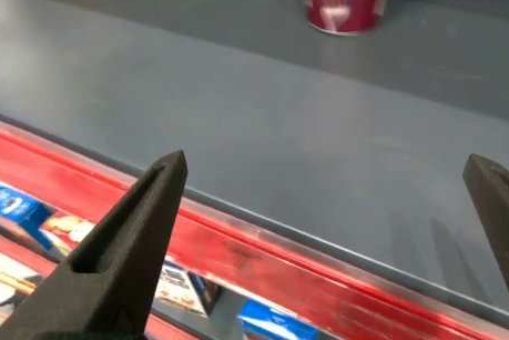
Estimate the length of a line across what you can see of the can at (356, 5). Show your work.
True size ~ 6.1 cm
Edge pixels: (306, 5), (384, 5)
Apparent size = 384 - 306 = 78 px
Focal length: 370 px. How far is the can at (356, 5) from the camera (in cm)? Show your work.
Distance from the camera = focal length * true size / apparent size = 370 * 6.1 / 78 = 28.9 cm
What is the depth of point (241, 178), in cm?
18.9
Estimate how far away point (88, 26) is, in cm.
30.1
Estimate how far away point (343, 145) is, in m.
0.21
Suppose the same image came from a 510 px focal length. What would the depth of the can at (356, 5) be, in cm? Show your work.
Distance from the camera = focal length * true size / apparent size = 510 * 6.1 / 78 = 39.9 cm
